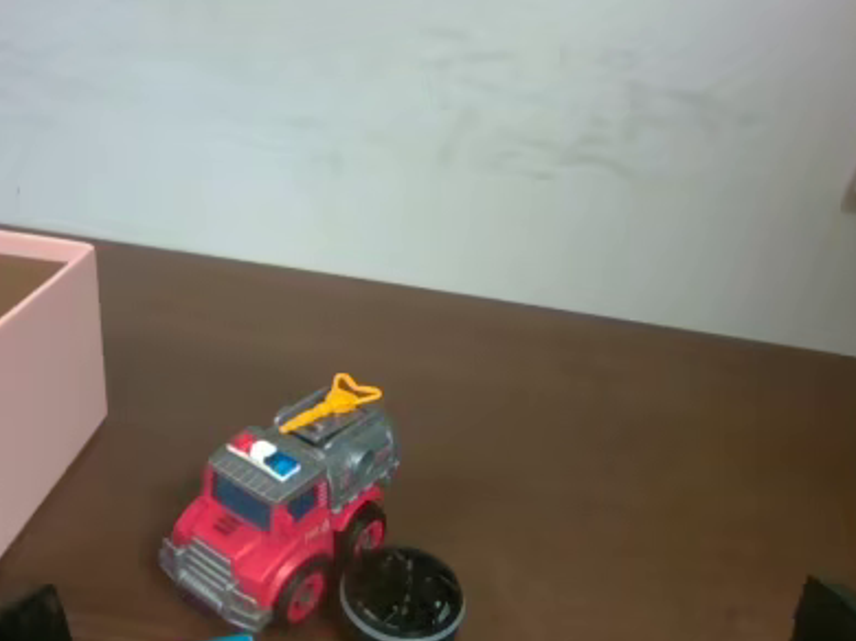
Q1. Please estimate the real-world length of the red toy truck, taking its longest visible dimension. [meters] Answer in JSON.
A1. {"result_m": 0.107}

